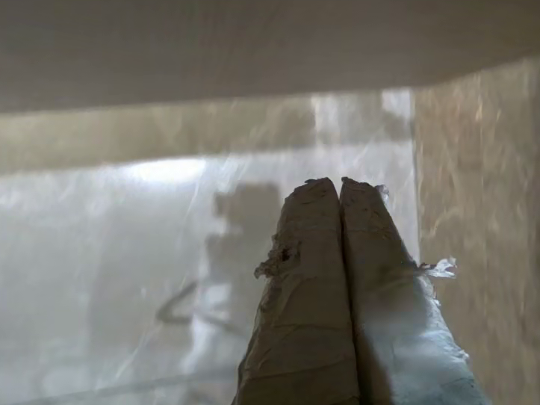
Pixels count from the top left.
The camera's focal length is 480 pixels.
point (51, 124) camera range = 526 mm
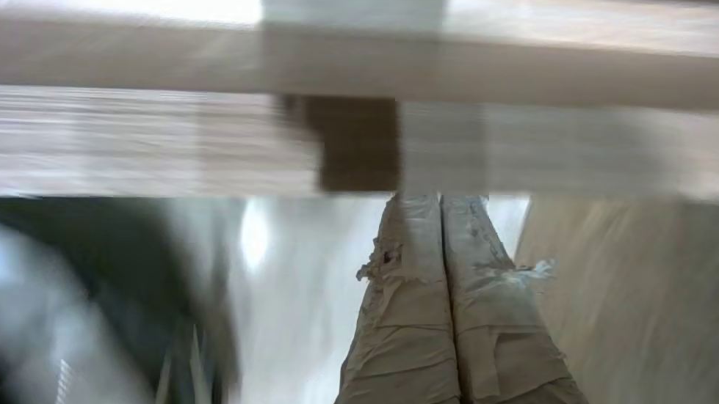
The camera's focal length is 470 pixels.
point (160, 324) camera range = 479 mm
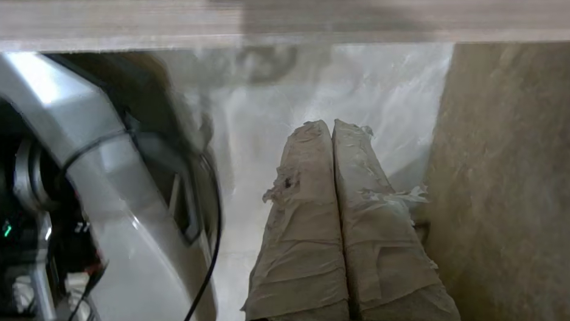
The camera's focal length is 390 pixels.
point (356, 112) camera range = 731 mm
